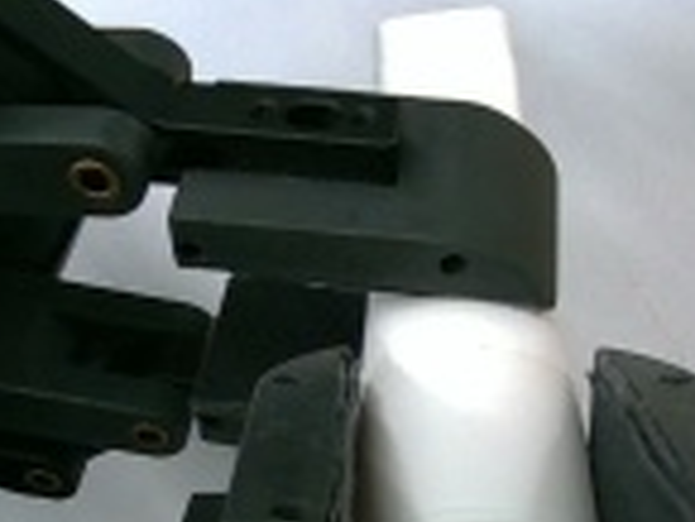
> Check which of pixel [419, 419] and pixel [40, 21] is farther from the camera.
Pixel [40, 21]
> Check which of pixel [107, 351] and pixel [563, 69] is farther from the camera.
Pixel [563, 69]
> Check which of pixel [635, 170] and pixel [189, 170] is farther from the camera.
Pixel [635, 170]
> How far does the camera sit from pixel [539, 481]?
Roughly 8.0 centimeters
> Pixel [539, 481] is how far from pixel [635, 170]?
Roughly 14.4 centimeters
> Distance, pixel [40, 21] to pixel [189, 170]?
Roughly 2.1 centimeters
